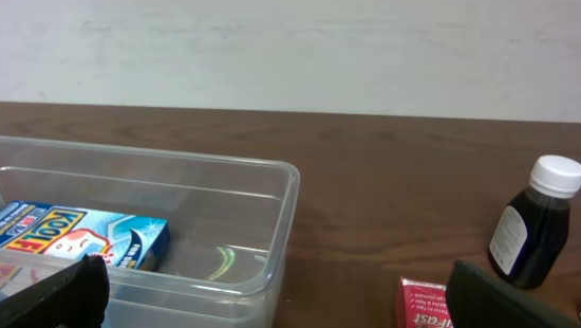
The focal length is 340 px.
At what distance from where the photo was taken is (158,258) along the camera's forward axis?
307mm

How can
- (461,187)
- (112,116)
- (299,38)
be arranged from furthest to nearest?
(112,116) → (299,38) → (461,187)

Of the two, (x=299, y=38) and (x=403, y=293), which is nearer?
(x=403, y=293)

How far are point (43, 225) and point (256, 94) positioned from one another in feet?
1.230

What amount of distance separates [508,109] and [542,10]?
15.1 cm

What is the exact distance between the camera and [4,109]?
0.617 meters

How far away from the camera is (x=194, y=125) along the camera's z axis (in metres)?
0.558

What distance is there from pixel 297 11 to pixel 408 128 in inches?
9.97

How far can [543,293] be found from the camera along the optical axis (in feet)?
0.970

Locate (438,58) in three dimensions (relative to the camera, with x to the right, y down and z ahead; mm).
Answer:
(229, -163, 536)

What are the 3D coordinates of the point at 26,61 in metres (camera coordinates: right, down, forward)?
(-0.480, -0.186, 0.598)

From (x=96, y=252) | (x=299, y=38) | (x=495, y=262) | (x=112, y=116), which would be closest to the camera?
(x=96, y=252)

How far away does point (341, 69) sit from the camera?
55.4 centimetres

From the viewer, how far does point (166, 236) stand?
31.6 centimetres

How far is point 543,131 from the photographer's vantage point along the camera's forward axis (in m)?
0.552

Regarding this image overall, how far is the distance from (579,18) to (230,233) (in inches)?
22.24

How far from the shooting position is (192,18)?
0.531 meters

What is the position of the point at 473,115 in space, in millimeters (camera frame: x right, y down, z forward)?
(305, -80, 581)

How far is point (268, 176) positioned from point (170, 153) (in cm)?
8.7

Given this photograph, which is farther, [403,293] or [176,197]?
[176,197]

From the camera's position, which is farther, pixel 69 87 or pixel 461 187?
pixel 69 87

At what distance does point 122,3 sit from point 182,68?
13.3 centimetres

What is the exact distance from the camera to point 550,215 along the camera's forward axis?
0.869 ft
